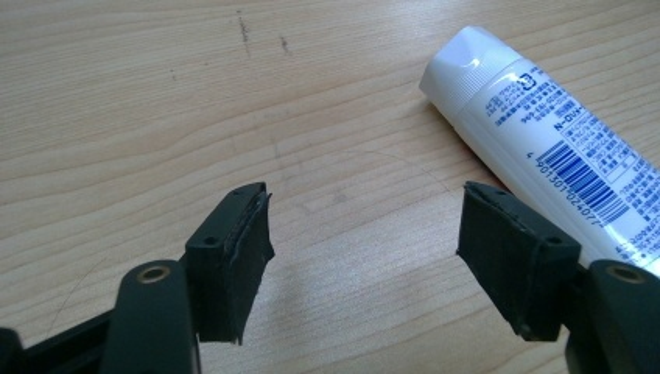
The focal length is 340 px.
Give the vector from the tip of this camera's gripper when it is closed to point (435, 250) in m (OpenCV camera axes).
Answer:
(0.033, 0.018, 0.025)

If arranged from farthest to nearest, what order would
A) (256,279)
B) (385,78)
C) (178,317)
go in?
(385,78) > (256,279) > (178,317)

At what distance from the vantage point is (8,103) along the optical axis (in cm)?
17.7

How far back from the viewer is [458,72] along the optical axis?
0.14 m

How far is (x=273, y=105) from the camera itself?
17.4cm

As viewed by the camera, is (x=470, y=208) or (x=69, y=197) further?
(x=69, y=197)

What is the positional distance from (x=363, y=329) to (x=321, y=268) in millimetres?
28

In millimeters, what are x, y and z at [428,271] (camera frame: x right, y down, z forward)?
(39, 34, 134)

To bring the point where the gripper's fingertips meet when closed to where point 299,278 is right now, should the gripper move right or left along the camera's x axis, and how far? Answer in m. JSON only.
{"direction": "left", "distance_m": 0.022}

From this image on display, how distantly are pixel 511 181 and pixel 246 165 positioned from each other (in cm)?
11.5

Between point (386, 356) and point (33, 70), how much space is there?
23.4cm

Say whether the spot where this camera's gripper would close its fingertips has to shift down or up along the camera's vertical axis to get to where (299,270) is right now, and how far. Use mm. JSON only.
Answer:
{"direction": "down", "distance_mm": 26}

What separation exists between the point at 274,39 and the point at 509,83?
0.424ft

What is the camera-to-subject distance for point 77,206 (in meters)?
0.15

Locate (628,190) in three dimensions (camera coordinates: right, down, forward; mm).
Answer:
(105, 1, 118)

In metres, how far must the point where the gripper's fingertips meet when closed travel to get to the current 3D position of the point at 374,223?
0.03

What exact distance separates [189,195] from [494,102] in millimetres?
134

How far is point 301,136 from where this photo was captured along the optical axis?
16.4 centimetres

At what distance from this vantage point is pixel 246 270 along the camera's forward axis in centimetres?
7.9

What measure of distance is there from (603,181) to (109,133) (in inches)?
8.41

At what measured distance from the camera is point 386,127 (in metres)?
0.17

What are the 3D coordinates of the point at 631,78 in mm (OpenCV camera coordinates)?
(161, -58, 180)

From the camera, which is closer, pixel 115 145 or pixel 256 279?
pixel 256 279

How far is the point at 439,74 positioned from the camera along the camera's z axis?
0.475 ft

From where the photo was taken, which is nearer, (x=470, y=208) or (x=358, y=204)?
(x=470, y=208)

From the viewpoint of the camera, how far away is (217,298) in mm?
68

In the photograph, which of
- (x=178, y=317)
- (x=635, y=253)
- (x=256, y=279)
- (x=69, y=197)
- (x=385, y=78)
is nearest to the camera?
(x=178, y=317)
